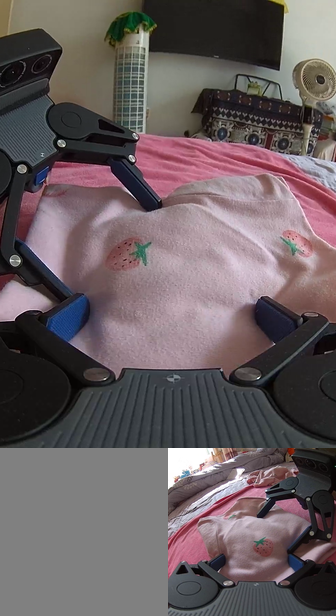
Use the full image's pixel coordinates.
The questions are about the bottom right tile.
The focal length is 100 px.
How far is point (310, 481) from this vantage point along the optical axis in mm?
144

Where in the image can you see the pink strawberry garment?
(243, 538)

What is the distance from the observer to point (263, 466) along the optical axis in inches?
34.82

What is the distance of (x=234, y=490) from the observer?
495 millimetres

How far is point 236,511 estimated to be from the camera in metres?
0.247

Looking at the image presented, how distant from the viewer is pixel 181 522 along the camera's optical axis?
414 mm

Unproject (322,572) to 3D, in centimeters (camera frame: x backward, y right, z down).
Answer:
(-6.4, 6.2, 3.6)

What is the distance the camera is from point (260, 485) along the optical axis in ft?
1.365

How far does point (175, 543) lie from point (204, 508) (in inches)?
8.83

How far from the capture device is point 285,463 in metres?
0.896

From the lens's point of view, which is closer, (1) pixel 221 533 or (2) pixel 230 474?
(1) pixel 221 533

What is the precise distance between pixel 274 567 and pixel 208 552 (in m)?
0.109

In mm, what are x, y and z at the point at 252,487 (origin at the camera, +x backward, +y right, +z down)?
(-442, 3, -219)

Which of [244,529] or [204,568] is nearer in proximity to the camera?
[204,568]

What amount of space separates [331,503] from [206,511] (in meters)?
0.403

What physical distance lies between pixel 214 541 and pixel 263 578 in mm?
101

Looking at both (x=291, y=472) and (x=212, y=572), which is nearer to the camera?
(x=212, y=572)

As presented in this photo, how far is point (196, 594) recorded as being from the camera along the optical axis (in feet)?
0.140
